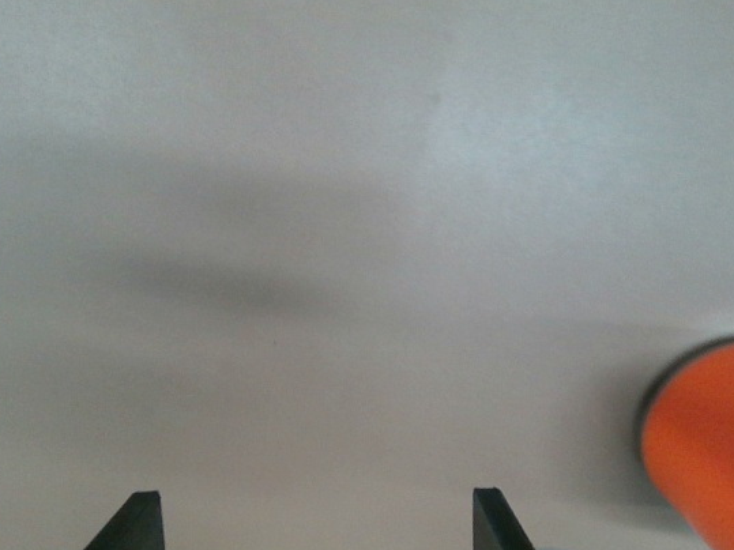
Prompt: What's the forward offset of the orange can at column 714, row 410 from the fingertips along the tool axis, in inches? Round it. Say it as you would aloud.
Response: Nine inches.

Prompt: How far is the orange can at column 714, row 410 displaced sideways from the gripper fingers, in inches? Round it. Say it as you would aloud.
Response: Twelve inches right.

